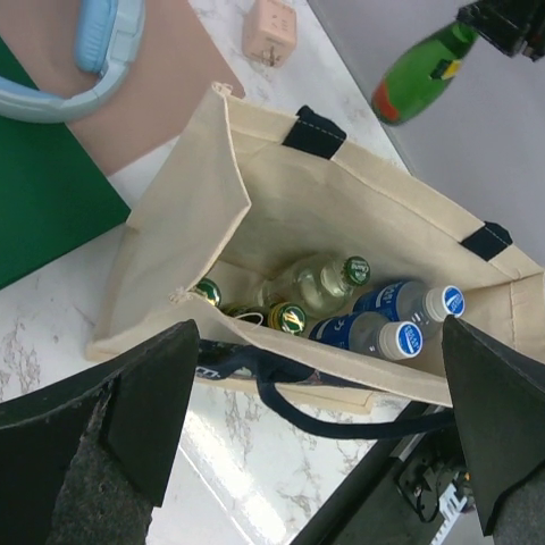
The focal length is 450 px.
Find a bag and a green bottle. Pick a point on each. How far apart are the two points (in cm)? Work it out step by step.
Bag: pixel (260, 187), depth ≈ 36.0 cm
Green bottle: pixel (421, 74), depth ≈ 51.1 cm
Difference in the image plane ≈ 23.0 cm
Depth difference = 51.1 - 36.0 = 15.1 cm
Distance = sqrt(difference in the image plane^2 + depth difference^2) = sqrt(23.0^2 + 15.1^2) = 27.5 cm
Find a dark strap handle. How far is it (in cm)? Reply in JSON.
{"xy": [432, 422], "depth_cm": 38.7}
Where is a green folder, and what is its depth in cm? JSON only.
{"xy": [33, 198], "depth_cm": 39.5}
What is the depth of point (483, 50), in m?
0.627
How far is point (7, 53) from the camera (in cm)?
42.2
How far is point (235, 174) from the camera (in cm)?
25.4
